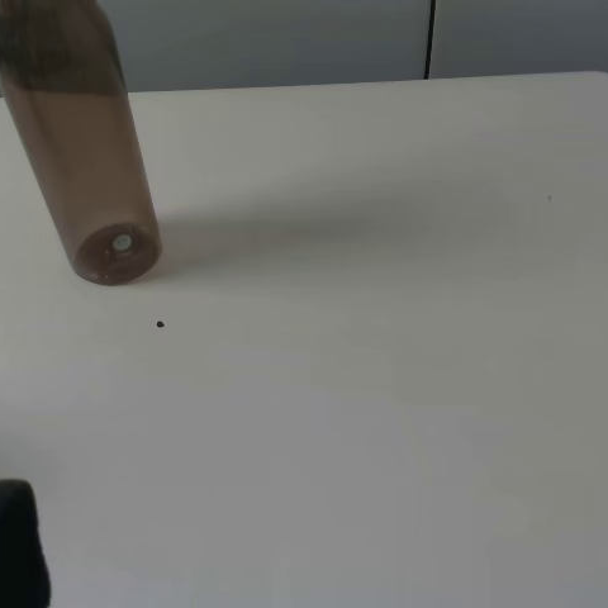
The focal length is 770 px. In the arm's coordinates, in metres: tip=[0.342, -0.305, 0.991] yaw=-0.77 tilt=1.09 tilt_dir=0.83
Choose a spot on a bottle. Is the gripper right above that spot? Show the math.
Bottle: at (77, 151)
Going straight down, the gripper lands: below the picture
Error right in the picture ≈ -0.133 m
Error up in the picture ≈ 0.293 m
Picture right, in the arm's axes = (cos(yaw), sin(yaw)) = (cos(-0.77), sin(-0.77)) = (0.718, -0.696)
Picture up, in the arm's axes = (-sin(yaw), cos(yaw)) = (0.696, 0.718)
Move = error right × picture right + error up × picture up = -0.133 × (0.718, -0.696) + 0.293 × (0.696, 0.718) = (0.108, 0.303) m
Goal = tip + move = (0.342, -0.305) + (0.108, 0.303) = (0.450, -0.002) m
Length of the move = √(0.108² + 0.303²) = 0.322 m
Lined up (within 0.02 m)? 0.322 ≥ 0.02, so no
